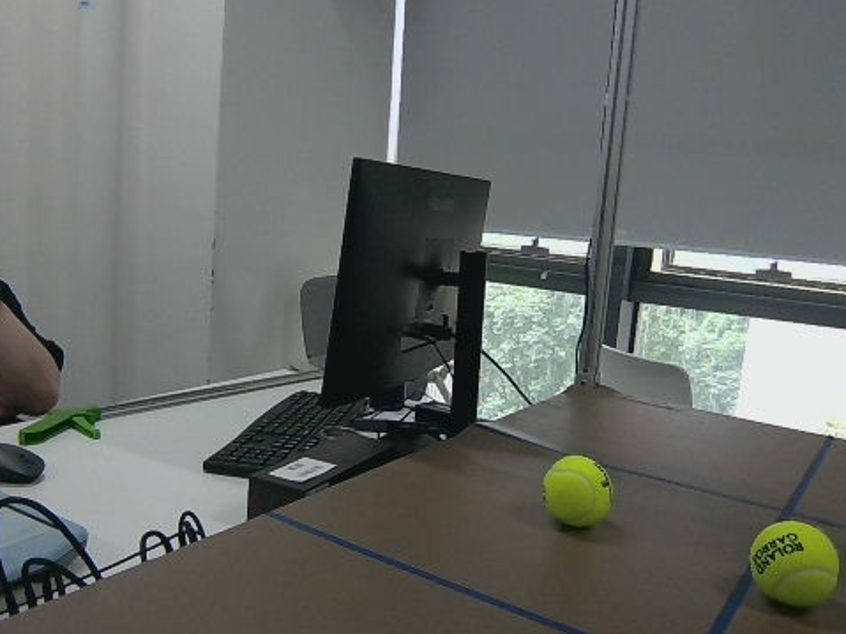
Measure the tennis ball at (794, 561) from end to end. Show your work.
Actual span: about 6.6 cm
Edges: (794, 521), (794, 604)
Apparent span = 604 - 521 = 83 px
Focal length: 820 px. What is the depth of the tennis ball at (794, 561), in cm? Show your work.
Depth = focal length * actual span / apparent span = 820 * 6.6 / 83 = 65.2 cm
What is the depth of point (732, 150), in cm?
244.1
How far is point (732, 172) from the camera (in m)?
2.447
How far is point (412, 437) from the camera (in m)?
1.232
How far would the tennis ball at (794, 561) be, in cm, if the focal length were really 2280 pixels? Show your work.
Depth = focal length * actual span / apparent span = 2280 * 6.6 / 83 = 181.3 cm
